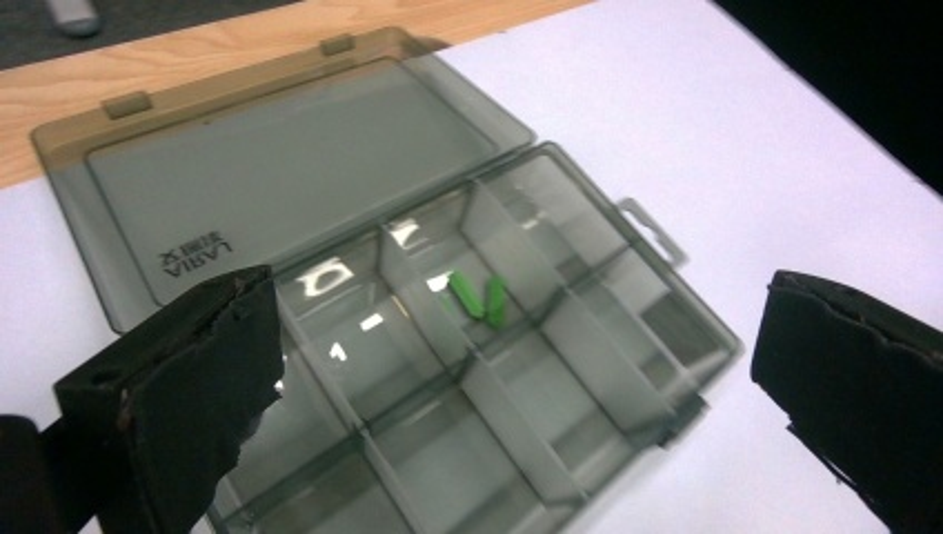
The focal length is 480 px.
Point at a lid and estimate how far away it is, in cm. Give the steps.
Position in the image: (223, 172)
Endpoints: (74, 232), (456, 74)
Apparent size = sqrt((456 - 74)^2 + (232 - 74)^2) = 413 px
Real size ≈ 20.2 cm
Distance = focal length * real size / apparent size = 480 * 20.2 / 413 = 23.5 cm
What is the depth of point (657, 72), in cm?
34.7
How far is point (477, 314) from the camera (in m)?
0.227
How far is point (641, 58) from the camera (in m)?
0.349
